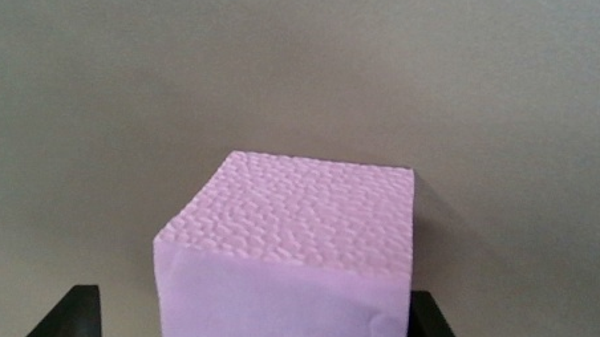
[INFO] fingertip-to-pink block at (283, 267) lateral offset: right by 10 mm
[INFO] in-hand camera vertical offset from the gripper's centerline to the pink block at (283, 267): up by 35 mm
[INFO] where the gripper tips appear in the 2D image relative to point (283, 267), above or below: below
